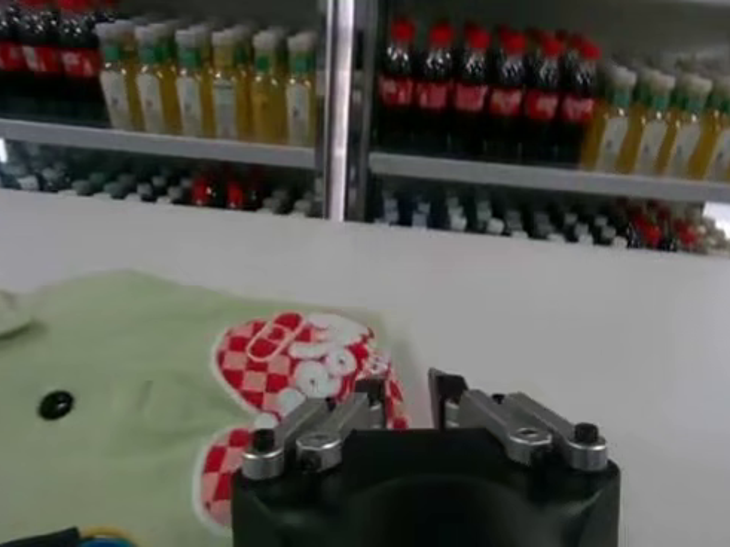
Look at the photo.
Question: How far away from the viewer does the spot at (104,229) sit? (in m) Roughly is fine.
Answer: 0.43 m.

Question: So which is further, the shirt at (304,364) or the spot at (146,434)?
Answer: It would be the shirt at (304,364).

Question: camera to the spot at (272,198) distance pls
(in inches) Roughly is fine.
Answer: It's 46 in away.

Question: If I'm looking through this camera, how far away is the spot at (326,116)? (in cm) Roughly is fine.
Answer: I'd estimate 86 cm.

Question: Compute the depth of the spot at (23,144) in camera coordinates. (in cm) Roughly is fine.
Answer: Around 136 cm.

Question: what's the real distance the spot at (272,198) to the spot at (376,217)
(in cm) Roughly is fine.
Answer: Somewhere around 25 cm.

